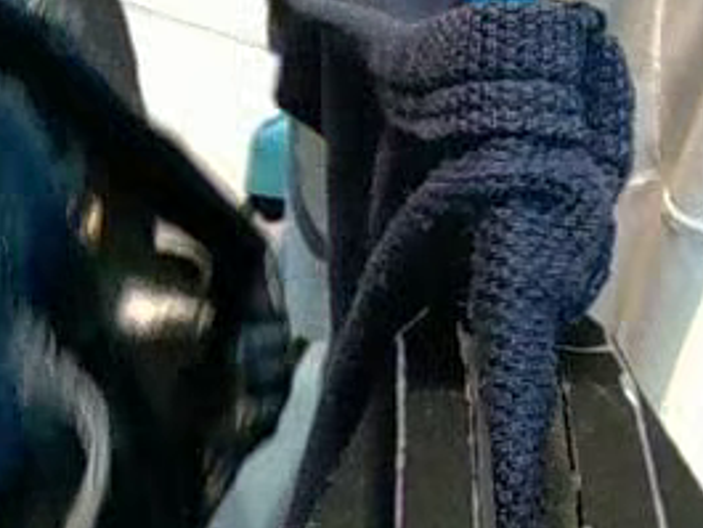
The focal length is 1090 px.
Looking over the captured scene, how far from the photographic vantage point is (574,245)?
8.8cm

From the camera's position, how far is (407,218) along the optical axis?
9.5cm

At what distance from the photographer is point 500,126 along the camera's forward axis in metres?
0.090

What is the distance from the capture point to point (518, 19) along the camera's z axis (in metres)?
0.094

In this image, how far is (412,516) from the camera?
7.3cm

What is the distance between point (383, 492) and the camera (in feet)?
0.252

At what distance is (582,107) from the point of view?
0.093 m

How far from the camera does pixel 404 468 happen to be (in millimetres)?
76

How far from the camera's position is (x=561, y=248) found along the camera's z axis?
0.288 ft
